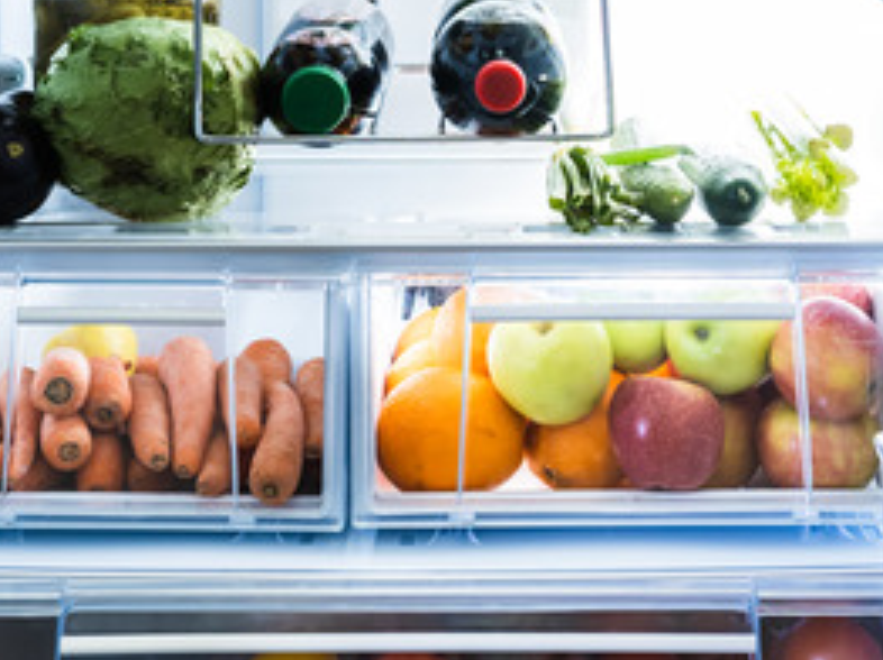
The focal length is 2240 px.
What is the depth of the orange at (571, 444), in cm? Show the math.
Edges: (611, 372), (611, 488)
Actual size ≈ 10.4 cm
Size in the image = 488 − 372 = 116 px
Distance from the camera = focal length × actual size / size in the image = 2240 × 10.4 / 116 = 200.8 cm
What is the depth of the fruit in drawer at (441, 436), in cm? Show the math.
Edges: (375, 428), (525, 428)
Actual size ≈ 13.3 cm
Size in the image = 525 − 375 = 150 px
Distance from the camera = focal length × actual size / size in the image = 2240 × 13.3 / 150 = 198.6 cm
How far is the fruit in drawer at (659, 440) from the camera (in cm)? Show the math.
Edges: (608, 429), (725, 429)
Actual size ≈ 10.3 cm
Size in the image = 725 − 608 = 117 px
Distance from the camera = focal length × actual size / size in the image = 2240 × 10.3 / 117 = 197.2 cm
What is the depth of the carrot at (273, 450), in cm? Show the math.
Edges: (290, 385), (265, 505)
Actual size ≈ 10.8 cm
Size in the image = √((290 − 265)² + (505 − 385)²) = 123 px
Distance from the camera = focal length × actual size / size in the image = 2240 × 10.8 / 123 = 196.7 cm
